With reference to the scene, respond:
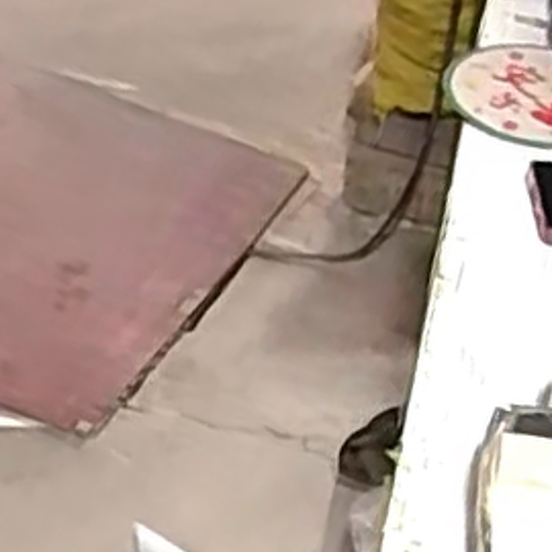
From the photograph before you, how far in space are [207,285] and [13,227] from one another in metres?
0.317

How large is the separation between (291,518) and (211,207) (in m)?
0.684

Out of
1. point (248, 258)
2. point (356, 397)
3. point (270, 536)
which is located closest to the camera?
point (270, 536)

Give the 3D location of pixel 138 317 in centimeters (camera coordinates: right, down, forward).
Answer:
(-20.9, 6.4, 183.0)

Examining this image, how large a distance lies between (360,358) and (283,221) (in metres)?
0.363

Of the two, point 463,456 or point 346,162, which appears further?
point 346,162

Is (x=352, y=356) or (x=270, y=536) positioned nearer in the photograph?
(x=270, y=536)

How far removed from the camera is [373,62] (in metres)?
1.996

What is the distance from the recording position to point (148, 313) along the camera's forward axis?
185.3 centimetres

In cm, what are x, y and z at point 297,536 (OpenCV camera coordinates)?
(2.7, 33.3, 152.0)

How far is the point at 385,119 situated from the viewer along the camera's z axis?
1.992m

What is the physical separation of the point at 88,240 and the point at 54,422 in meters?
0.374

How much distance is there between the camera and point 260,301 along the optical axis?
1.916 m

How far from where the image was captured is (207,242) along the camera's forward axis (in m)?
2.006

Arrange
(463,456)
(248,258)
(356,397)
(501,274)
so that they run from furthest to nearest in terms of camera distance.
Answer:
(248,258), (356,397), (501,274), (463,456)

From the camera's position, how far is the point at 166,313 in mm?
1848

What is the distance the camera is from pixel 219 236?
2.017 meters

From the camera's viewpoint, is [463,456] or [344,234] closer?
[463,456]

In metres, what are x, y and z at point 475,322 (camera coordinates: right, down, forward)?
(0.115, 0.026, 0.683)

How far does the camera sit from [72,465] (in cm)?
164.3

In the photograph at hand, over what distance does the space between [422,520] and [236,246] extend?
1460 millimetres

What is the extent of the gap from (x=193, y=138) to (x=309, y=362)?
1.914ft

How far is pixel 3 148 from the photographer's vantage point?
202.4cm
